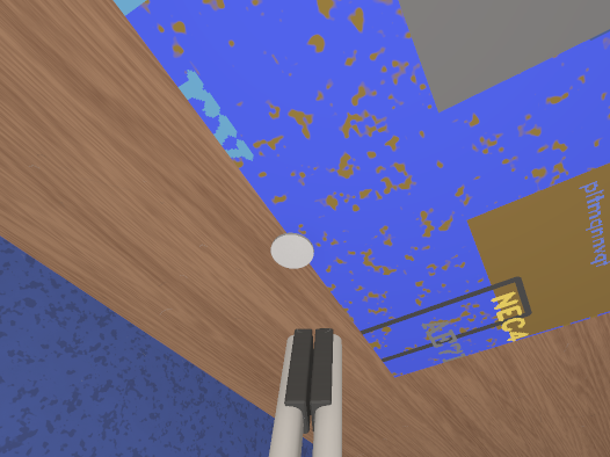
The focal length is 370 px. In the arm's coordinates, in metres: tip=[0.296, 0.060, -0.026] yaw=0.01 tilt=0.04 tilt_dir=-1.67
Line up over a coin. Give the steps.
Coin: at (292, 251)
Where the gripper would land: (324, 222)
Gap right in the picture: about -0.017 m
Gap up in the picture: about -0.016 m
Picture right, in the arm's axes = (cos(yaw), sin(yaw)) = (cos(0.01), sin(0.01)) = (1.000, 0.010)
Picture up, in the arm's axes = (-sin(yaw), cos(yaw)) = (-0.010, 1.000)
Move = gap right * picture right + gap up * picture up = -0.017 * (1.000, 0.010) + (-0.016) * (-0.010, 1.000) = (-0.017, -0.016) m
Target = tip + move = (0.296, 0.060) + (-0.017, -0.016) = (0.279, 0.044) m
Length of the move = sqrt((-0.017)^2 + (-0.016)^2) = 0.023 m
Already lined up (within 0.02 m)? 0.023 >= 0.02, so no
